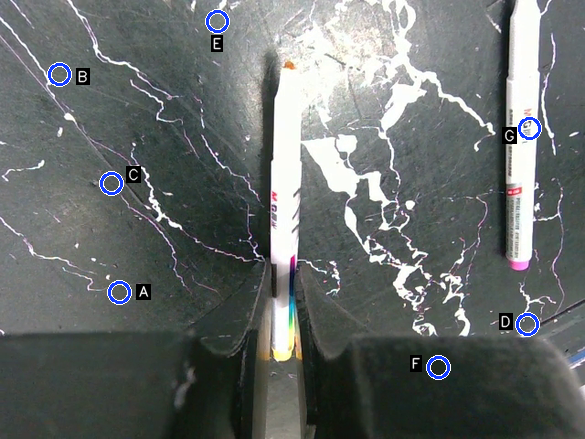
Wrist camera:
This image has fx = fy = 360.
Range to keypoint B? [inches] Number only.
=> 3.8
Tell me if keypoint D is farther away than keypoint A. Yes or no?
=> yes
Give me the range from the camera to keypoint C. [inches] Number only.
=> 4.5
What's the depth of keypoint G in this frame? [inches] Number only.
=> 5.3
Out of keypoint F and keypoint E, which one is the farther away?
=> keypoint E
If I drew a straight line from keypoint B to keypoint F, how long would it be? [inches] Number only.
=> 4.4
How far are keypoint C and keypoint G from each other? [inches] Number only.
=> 6.0
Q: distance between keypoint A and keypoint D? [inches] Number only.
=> 9.5
